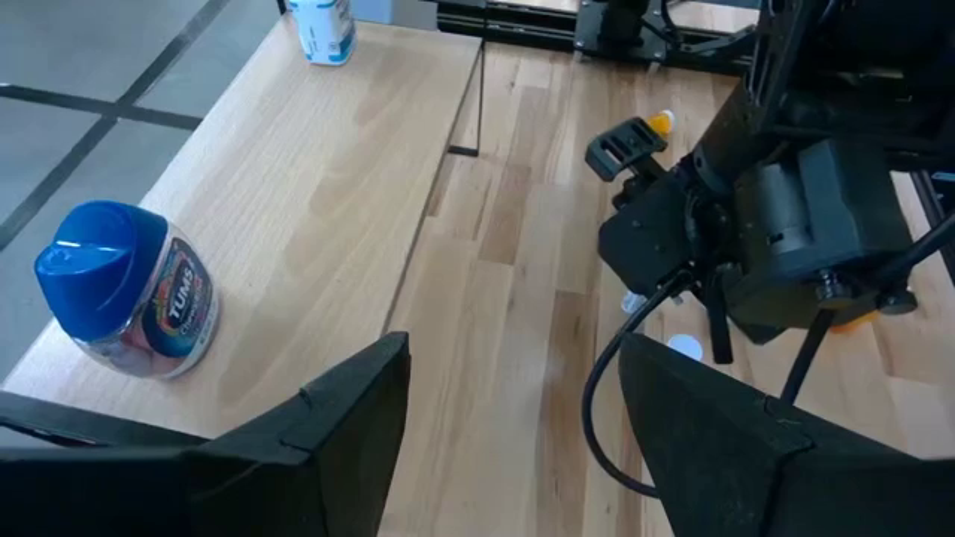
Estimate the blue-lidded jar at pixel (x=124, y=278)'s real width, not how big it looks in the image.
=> 89 millimeters
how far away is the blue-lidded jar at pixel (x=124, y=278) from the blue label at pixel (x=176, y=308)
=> 34 millimeters
